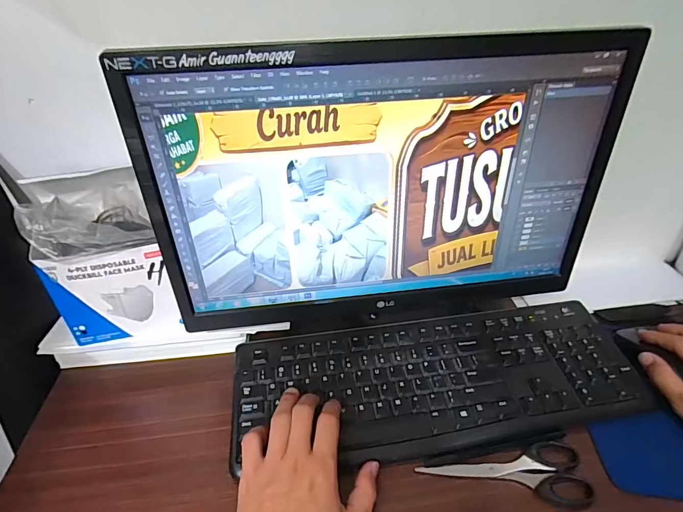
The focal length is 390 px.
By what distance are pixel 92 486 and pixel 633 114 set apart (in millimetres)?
856

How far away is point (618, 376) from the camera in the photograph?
431 mm

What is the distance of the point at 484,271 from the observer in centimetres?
43.9

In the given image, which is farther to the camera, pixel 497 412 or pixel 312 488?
pixel 497 412

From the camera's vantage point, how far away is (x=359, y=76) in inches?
12.45

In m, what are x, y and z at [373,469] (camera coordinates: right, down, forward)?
(0.030, 0.196, 0.361)

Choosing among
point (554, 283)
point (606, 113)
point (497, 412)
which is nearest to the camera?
point (606, 113)

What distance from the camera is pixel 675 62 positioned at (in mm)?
536

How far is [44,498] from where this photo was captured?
0.365m

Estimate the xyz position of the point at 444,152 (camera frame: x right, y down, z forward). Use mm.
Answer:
(94, -94, 360)

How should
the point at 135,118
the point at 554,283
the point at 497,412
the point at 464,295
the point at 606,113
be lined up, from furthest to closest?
the point at 464,295, the point at 554,283, the point at 497,412, the point at 606,113, the point at 135,118

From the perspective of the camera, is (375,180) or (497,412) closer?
(375,180)

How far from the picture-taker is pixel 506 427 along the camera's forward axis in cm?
39.6

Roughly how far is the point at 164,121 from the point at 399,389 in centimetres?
33.9

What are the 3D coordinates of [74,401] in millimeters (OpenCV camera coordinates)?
(-307, 167, 452)

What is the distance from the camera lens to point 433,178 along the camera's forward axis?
371 millimetres

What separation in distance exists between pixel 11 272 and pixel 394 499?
46.6cm

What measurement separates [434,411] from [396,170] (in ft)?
0.803

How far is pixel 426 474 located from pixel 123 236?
365 millimetres

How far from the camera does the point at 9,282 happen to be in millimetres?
437

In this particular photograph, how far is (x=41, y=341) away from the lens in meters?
0.458

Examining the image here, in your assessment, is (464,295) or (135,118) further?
(464,295)

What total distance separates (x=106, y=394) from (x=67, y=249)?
7.47 inches
